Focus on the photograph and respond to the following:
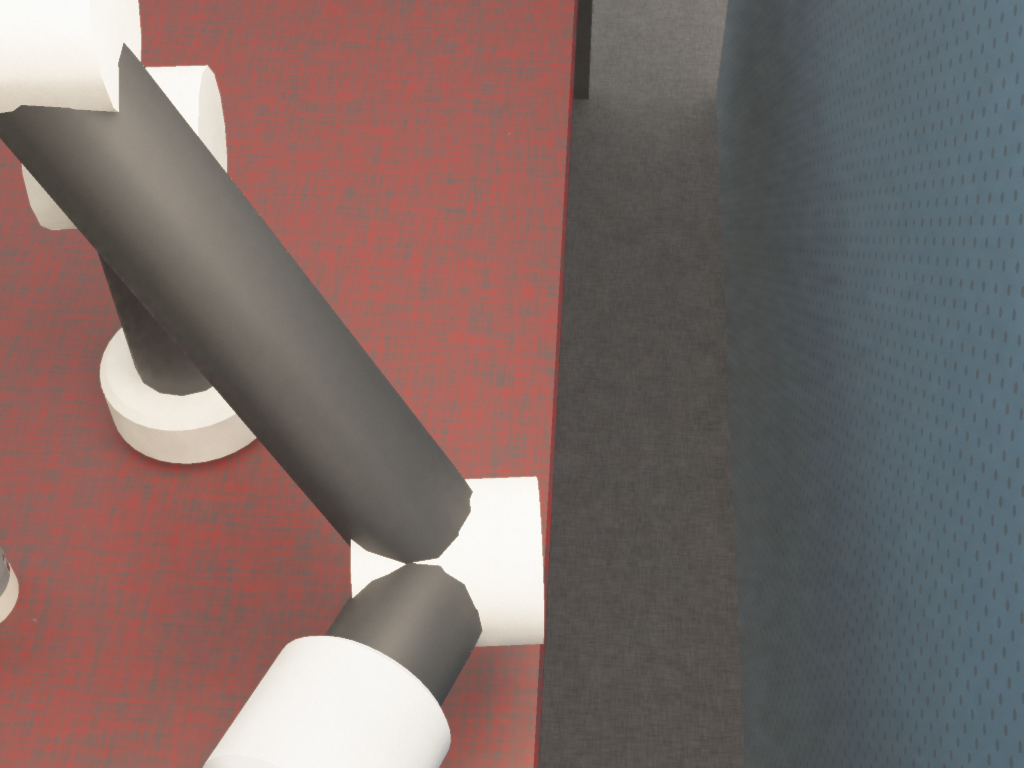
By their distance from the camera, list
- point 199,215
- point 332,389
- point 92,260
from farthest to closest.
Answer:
point 92,260, point 332,389, point 199,215

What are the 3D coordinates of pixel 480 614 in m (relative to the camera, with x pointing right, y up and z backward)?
(-0.012, -0.088, -0.560)

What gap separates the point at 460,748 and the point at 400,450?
16.8cm

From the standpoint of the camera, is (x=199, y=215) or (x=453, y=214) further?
(x=453, y=214)

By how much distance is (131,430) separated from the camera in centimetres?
72.3

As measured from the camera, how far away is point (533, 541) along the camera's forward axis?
55.7 cm

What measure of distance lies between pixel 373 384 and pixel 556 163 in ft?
1.222

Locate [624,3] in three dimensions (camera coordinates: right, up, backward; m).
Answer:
(0.168, 0.570, -2.198)

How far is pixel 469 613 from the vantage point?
554 mm

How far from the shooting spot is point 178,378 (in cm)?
70.9

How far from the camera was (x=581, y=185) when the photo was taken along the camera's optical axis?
6.400ft

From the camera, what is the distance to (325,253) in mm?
828

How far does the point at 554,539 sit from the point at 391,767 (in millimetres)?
1108

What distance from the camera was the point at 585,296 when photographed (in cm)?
182.5

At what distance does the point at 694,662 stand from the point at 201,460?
2.887 feet

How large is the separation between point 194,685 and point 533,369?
0.784 ft

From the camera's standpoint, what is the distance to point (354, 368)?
1.728ft

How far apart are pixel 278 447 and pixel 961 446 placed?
0.328 m

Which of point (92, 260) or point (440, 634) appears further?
point (92, 260)

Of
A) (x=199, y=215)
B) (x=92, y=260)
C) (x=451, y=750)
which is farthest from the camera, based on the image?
(x=92, y=260)

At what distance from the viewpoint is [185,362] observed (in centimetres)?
70.2

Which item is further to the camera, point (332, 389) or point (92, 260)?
point (92, 260)

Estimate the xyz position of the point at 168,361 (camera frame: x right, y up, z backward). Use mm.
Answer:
(-163, 11, -699)
